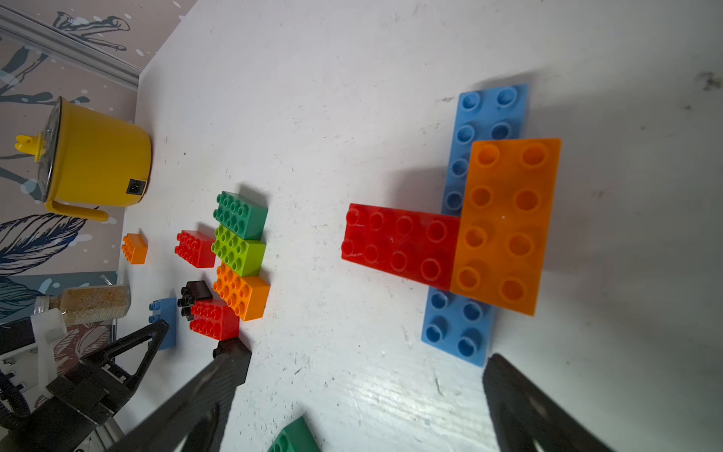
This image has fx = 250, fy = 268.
Compared with the jaws, is the orange plate at column 505, row 223 on the left or the right?
Right.
Forward distance along the gripper's axis, fingertips to the red plate at column 395, row 247 in centimeters?
5.1 centimetres.
To aim at the red plate at column 395, row 247, where should the TCP go, across and up or down in centimeters?
1.8 centimetres to the right, 1.8 centimetres up.
find the forward offset of the orange plate at column 505, row 223 from the fingertips along the gripper's pointing direction
Use centimeters.
2.8 centimetres.
